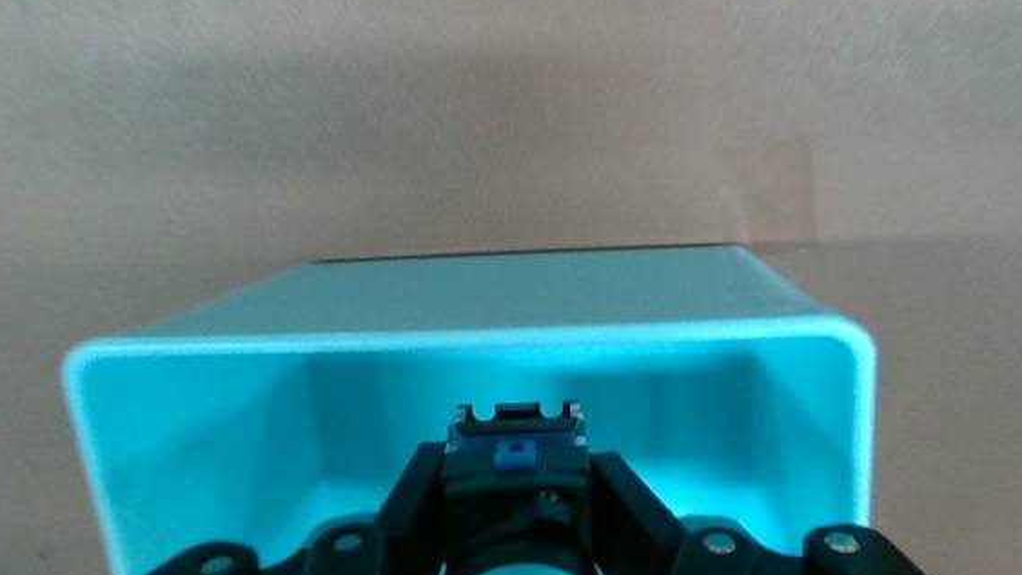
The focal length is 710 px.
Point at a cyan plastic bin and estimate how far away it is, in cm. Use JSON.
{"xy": [249, 418], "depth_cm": 17.7}
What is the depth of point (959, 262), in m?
0.187
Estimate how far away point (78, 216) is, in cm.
20.1
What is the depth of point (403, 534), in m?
0.121
